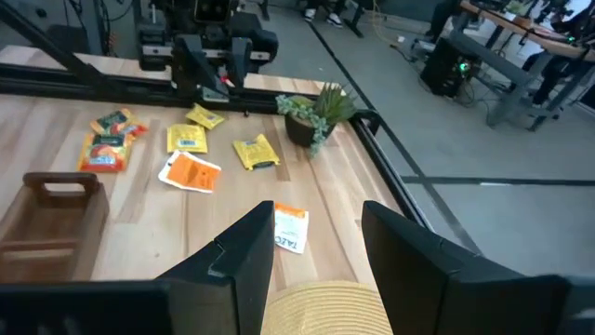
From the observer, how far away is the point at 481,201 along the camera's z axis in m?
2.017

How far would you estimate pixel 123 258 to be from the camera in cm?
35.1

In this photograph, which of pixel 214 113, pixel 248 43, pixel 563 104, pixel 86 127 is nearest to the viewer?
pixel 248 43

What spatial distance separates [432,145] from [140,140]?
2.363 meters

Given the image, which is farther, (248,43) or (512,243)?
(512,243)

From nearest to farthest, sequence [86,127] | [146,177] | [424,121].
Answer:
[146,177]
[86,127]
[424,121]

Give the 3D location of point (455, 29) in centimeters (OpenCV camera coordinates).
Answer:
(176.4, -150.1, 332.3)

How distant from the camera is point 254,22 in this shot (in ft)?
1.435

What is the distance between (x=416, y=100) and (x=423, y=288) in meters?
3.231

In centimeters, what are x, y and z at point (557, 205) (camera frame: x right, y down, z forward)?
(190.8, 29.3, 218.5)

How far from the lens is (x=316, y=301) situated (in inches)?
14.29

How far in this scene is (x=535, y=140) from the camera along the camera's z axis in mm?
2930

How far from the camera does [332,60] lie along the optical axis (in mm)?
3242

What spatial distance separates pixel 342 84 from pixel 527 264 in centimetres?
198.5

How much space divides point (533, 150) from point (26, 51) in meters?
3.469

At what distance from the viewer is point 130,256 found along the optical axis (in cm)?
35.4

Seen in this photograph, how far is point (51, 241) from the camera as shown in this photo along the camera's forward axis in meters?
0.299

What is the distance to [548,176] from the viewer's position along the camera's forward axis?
2.465 m

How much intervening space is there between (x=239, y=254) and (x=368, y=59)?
379.8 centimetres

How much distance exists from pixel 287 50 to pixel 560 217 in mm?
2713

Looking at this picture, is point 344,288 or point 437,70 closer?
point 344,288

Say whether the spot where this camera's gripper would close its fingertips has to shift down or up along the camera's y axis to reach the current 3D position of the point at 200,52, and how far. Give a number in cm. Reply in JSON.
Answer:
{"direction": "up", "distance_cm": 16.0}

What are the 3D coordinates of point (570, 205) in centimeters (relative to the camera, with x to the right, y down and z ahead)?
(203.4, 29.8, 221.9)

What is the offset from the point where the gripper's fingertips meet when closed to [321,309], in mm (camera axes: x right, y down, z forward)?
(19, 152, 247)

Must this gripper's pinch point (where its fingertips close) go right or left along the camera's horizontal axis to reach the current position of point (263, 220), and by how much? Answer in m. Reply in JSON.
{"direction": "left", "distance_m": 0.020}

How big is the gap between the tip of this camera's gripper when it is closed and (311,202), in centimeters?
38.0

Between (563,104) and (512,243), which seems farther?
(563,104)
